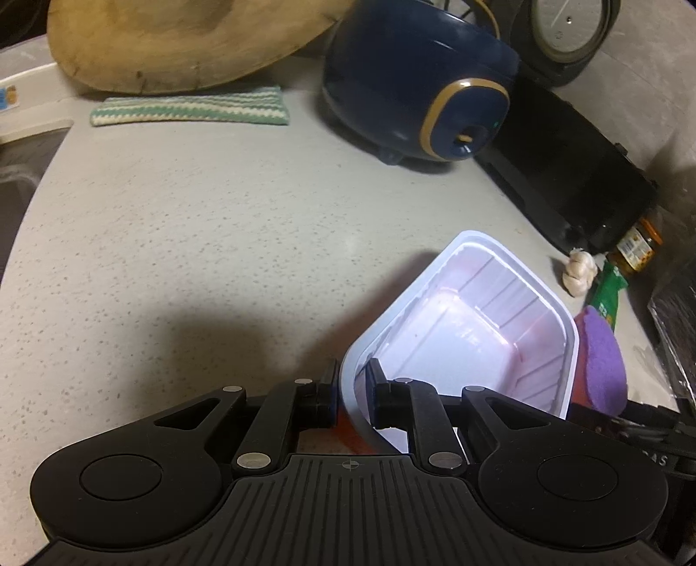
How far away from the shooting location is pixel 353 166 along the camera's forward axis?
1.117ft

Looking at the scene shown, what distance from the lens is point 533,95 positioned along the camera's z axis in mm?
352

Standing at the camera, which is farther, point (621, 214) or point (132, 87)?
point (621, 214)

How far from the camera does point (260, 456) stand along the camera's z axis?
61 millimetres

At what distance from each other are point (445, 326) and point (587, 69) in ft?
2.469

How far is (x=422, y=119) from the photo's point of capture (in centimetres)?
29.0

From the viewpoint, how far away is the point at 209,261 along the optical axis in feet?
0.685

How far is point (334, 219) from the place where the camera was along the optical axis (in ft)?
0.904

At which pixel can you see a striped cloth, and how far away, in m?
(189, 111), 0.297 m

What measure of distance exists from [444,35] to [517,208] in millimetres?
286

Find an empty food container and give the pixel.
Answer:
[461, 322]

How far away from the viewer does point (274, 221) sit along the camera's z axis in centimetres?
25.2

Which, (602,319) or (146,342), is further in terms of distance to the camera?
(602,319)

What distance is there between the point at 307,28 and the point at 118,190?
28.8cm

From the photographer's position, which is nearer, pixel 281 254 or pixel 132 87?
pixel 281 254

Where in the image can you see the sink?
(18,183)

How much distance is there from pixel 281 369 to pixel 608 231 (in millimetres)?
452

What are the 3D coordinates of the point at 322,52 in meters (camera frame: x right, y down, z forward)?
(-0.040, -0.359, 0.399)

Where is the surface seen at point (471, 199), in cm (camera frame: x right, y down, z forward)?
(15.8, -11.5, 39.0)

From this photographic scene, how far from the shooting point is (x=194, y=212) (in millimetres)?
231
